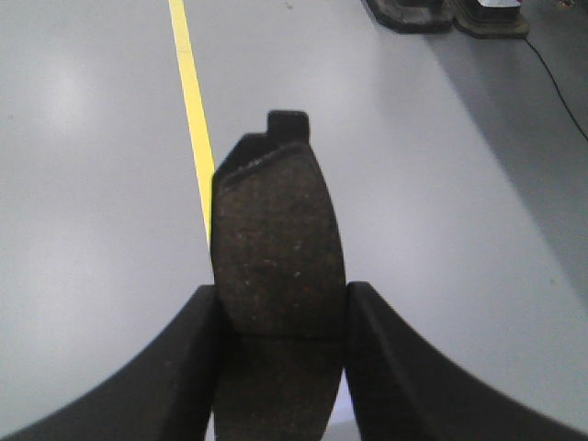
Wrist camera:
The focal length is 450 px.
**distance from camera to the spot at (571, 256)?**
55.8 inches

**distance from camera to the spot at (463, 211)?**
49.6 inches

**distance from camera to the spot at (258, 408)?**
4.4 inches

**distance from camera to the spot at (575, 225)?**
57.1 inches

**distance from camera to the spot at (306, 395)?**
4.4 inches

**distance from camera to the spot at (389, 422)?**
3.2 inches

